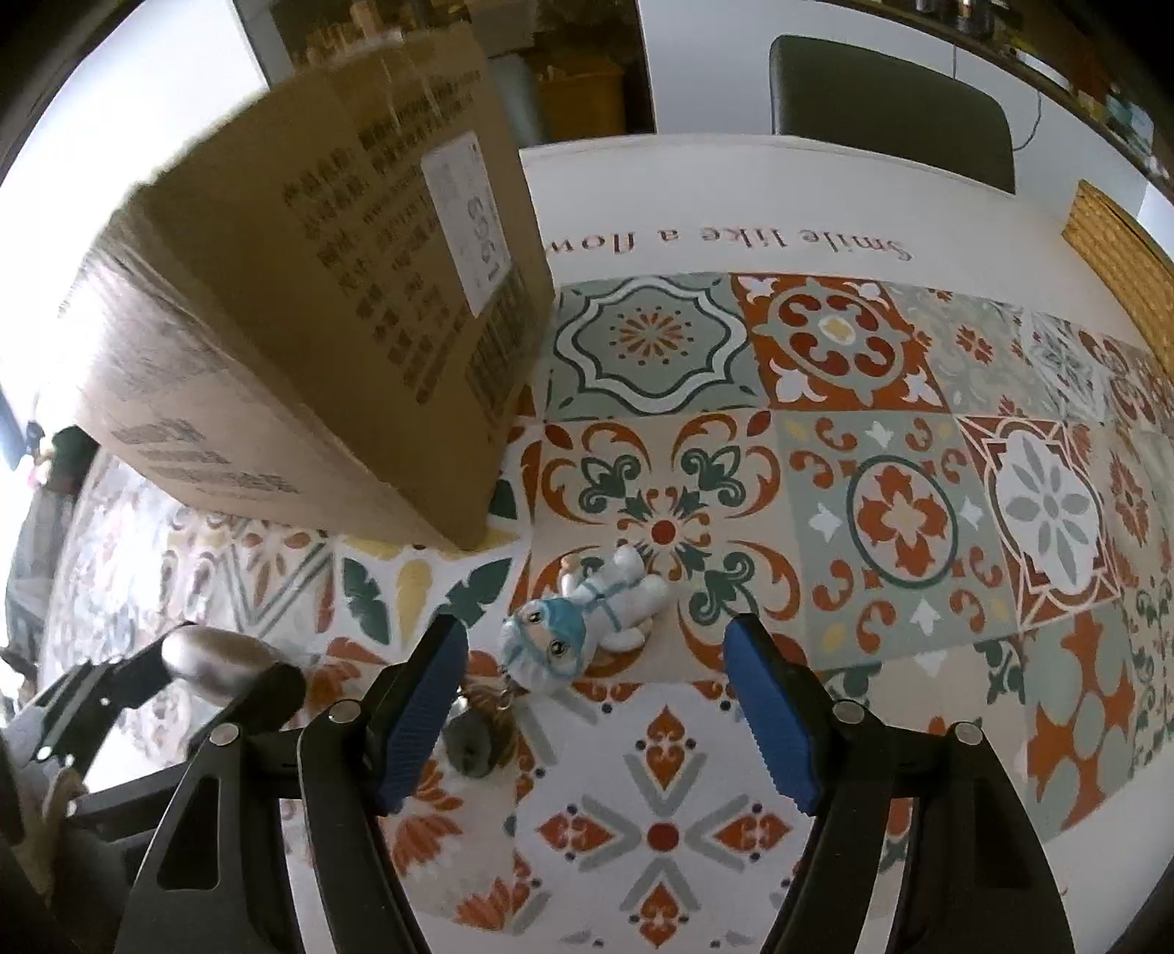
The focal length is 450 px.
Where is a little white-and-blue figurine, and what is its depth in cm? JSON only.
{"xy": [552, 637], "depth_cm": 11.6}
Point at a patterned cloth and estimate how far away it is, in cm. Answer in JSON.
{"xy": [927, 481], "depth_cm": 14.3}
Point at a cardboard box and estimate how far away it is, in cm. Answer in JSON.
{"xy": [303, 329], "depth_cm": 7.2}
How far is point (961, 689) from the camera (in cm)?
10.6
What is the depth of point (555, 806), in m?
0.116
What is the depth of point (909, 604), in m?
0.125
